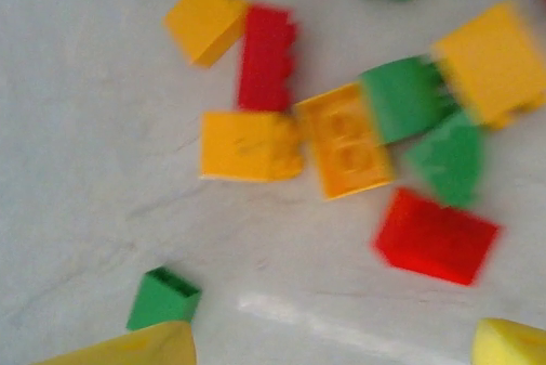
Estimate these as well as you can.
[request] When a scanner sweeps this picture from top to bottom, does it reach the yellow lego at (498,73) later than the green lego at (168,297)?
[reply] no
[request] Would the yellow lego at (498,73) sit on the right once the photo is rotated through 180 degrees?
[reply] no
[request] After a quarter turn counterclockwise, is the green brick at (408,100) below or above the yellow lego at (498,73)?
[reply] below
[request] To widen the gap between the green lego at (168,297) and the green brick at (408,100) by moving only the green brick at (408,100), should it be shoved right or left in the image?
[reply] right
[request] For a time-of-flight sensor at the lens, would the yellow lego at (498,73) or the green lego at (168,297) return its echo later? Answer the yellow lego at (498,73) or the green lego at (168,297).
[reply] the green lego
